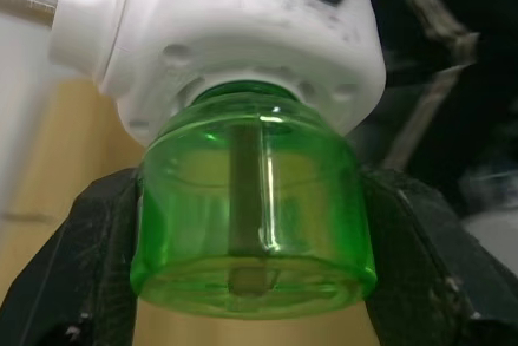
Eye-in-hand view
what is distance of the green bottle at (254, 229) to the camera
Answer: 6.8 cm
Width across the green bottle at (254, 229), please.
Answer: 3.7 cm
